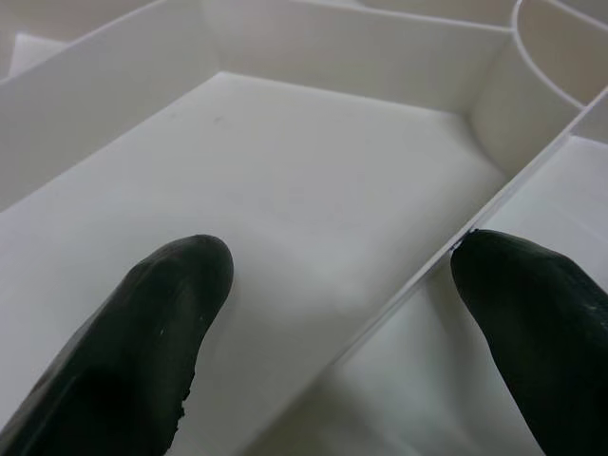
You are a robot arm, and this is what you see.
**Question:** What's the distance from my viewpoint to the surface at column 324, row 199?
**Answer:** Somewhere near 0.132 m.

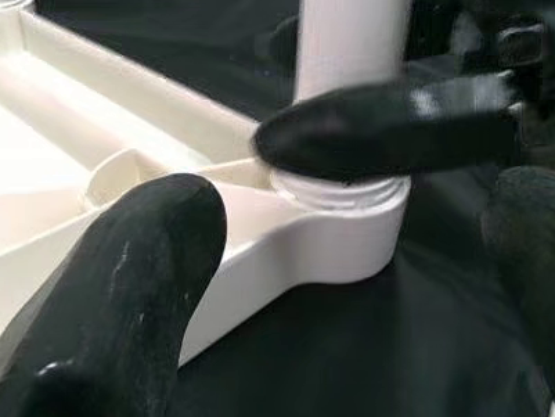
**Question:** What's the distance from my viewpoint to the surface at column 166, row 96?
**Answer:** Somewhere near 0.273 m.

